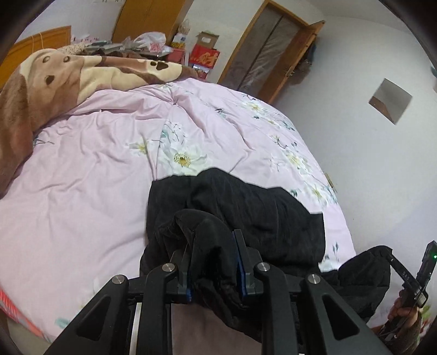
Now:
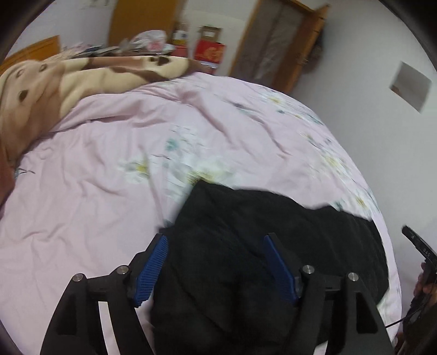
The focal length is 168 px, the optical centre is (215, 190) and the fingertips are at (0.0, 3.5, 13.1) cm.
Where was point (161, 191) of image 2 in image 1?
[155, 161]
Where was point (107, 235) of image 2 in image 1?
[115, 187]
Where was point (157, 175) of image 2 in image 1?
[153, 152]
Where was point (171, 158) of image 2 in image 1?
[164, 142]
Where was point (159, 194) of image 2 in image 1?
[154, 164]
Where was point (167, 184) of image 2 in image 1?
[160, 157]
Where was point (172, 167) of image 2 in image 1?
[163, 148]
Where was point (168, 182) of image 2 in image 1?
[161, 156]
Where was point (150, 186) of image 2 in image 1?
[147, 159]
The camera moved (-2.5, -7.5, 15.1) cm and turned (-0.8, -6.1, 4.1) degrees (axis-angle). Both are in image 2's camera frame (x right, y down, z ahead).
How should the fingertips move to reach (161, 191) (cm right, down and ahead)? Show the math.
In image 1: (155, 161)
Lens distortion: small
Without the rotation = (155, 161) rotated by (0.8, 6.1, -4.1) degrees = (172, 163)
Shift in y = 163 - 191 = -28 px
Pixels from centre = 163 - 190 = -27 px
Depth = (focal length * move down - pixels from centre * move ahead) / shift = (168 * (-7.5) - (-27) * 15.1) / (-28) = (-1260 - (-407.7)) / (-28) = -852.3 / (-28) = 30.4 cm
Right of the camera ~ -10.2 cm
Down from the camera ~ 0.1 cm
Offset = (right, down, depth) - fingertips = (-10.2, 0.1, 30.4) - (0.0, 3.5, 13.1) = (-10.2, -3.4, 17.3) cm
Would closing now pinch that exact spot? no
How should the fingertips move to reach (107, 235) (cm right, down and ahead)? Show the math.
In image 1: (115, 187)
Lens distortion: too large to triangulate
Depth ~ 24.0 cm
Right of the camera ~ -18.7 cm
Down from the camera ~ 7.8 cm
Offset = (right, down, depth) - fingertips = (-18.7, 7.8, 24.0) - (0.0, 3.5, 13.1) = (-18.7, 4.3, 10.9) cm
Would closing now pinch that exact spot? no
